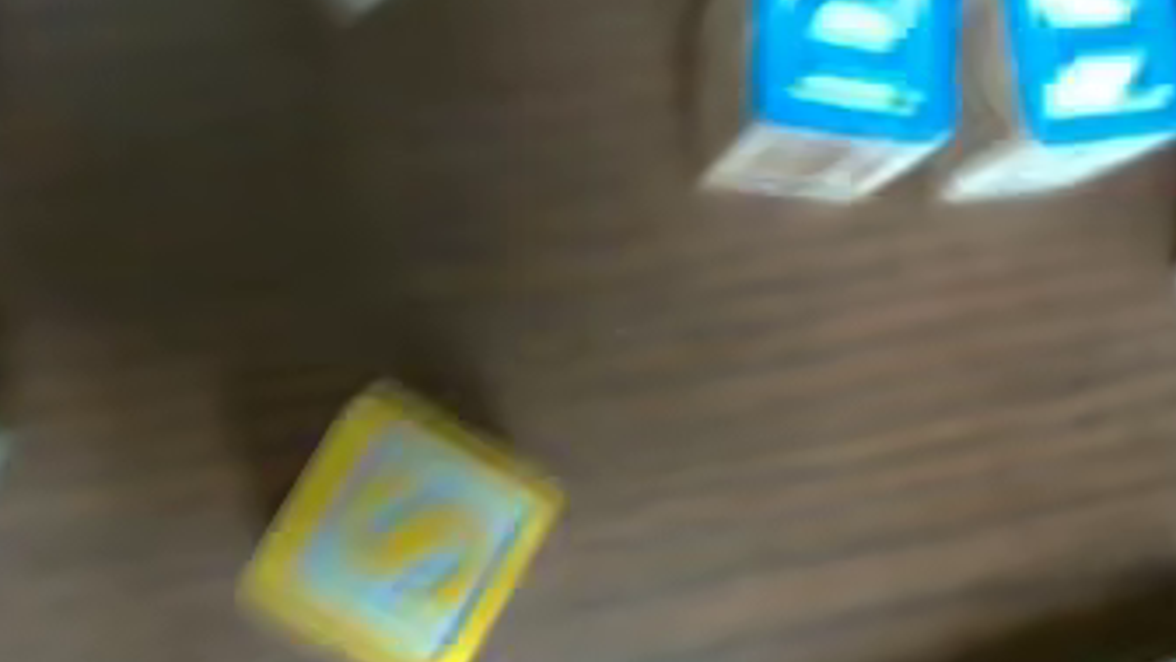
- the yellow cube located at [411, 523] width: 1.2 inches
